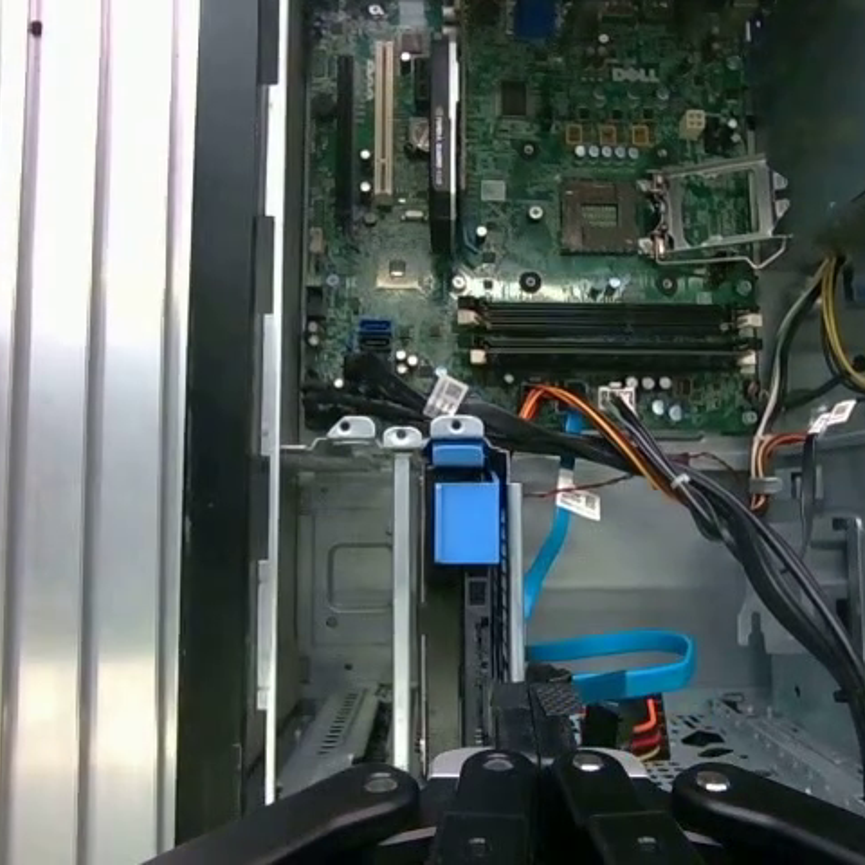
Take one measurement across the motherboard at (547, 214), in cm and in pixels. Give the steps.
True size ≈ 24.8 cm
Endpoints: (308, 209), (778, 219)
Size in the image = √((778 - 308)² + (219 - 209)²) = 470 px
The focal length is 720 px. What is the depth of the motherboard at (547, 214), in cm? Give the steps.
Distance = focal length × true size / size in the image = 720 × 24.8 / 470 = 38.0 cm
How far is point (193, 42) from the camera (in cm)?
40.7
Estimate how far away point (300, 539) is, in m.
0.378
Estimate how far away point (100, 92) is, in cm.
40.1
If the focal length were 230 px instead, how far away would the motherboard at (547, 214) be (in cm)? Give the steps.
Distance = focal length × true size / size in the image = 230 × 24.8 / 470 = 12.1 cm
